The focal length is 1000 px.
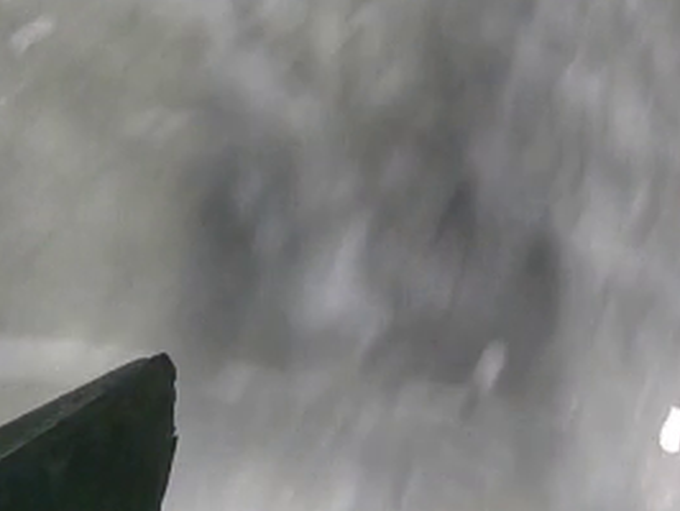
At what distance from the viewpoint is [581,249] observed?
0.22 metres

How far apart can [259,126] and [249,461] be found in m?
0.07

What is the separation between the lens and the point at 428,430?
224mm

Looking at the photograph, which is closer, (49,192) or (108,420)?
(108,420)

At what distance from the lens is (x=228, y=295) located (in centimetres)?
22.6

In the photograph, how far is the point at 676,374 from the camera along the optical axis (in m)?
0.22

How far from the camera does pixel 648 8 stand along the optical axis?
0.711ft

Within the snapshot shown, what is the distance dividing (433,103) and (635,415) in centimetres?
8.4

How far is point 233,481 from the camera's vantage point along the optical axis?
8.98 inches

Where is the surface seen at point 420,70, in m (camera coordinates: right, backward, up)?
(0.018, -0.221, 0.041)

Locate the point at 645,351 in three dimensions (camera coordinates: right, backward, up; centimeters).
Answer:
(6.9, -22.0, -2.2)

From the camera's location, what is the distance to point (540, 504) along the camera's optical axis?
0.22 meters

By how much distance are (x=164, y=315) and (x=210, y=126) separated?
0.04m

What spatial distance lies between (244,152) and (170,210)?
2.1 cm

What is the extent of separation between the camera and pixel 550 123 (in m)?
0.22

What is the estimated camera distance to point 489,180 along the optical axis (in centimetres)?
22.1

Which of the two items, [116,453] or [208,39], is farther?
[208,39]

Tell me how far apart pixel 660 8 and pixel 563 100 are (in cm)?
3.0

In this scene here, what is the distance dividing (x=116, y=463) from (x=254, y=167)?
102mm

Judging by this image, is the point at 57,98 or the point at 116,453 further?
the point at 57,98

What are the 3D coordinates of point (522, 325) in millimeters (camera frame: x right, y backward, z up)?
(41, -222, -16)
